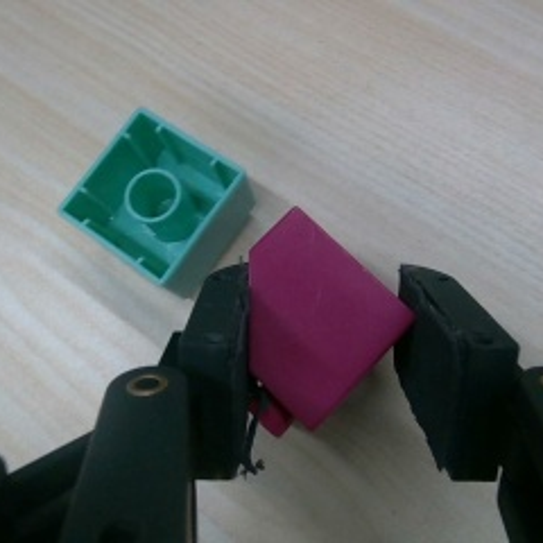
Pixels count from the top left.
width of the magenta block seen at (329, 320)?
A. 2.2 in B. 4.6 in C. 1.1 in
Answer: C
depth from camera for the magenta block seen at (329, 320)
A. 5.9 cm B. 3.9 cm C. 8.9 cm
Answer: C
